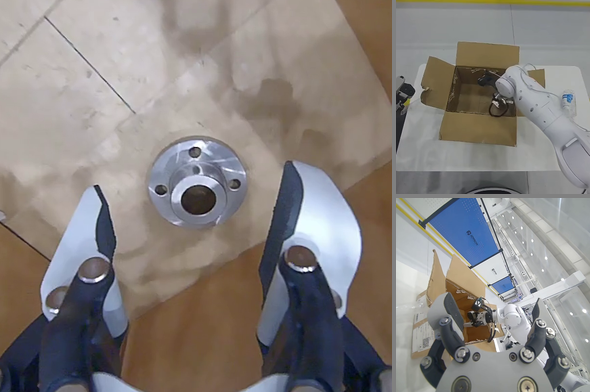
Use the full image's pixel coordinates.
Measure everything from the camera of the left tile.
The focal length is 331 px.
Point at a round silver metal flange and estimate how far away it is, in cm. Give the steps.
Position in the image: (194, 192)
Edge pixels: (148, 182), (246, 182)
Size in the image = 246 − 148 = 98 px
Actual size ≈ 5.8 cm
Distance from the camera = focal length × actual size / size in the image = 331 × 5.8 / 98 = 19.6 cm
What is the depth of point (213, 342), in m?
0.19
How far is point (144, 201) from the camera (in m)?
0.20
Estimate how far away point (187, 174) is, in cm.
18.4
